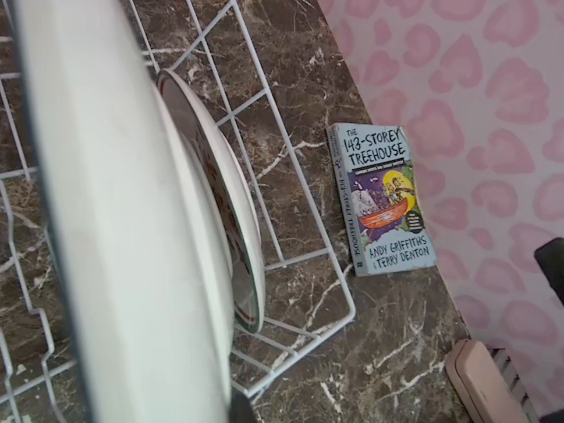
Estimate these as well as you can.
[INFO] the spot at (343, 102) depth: 0.62 m
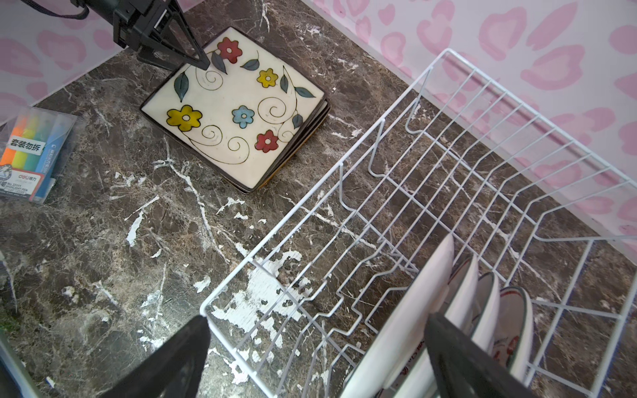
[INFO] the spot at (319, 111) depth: 0.38 m
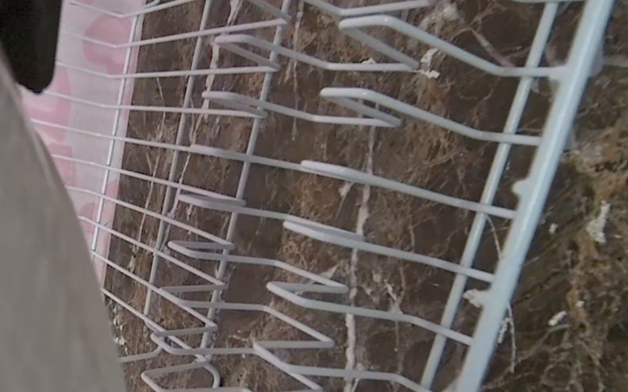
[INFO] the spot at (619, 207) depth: 0.25 m
